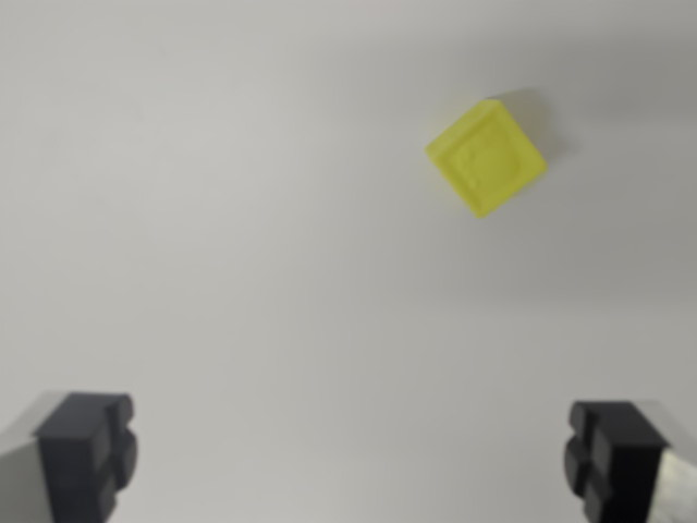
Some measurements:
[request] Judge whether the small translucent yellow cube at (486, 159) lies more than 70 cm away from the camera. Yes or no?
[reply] No
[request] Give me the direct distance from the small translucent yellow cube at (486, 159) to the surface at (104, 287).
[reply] ~31.6 cm
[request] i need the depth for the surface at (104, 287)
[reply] ~45.0 cm
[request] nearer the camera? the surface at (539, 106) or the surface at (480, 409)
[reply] The surface at (539, 106)
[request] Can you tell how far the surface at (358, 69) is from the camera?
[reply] ~39.0 cm
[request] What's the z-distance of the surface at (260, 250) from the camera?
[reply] ~43.4 cm
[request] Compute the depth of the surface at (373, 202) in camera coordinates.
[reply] ~41.9 cm
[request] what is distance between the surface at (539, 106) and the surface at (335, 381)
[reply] ~26.9 cm
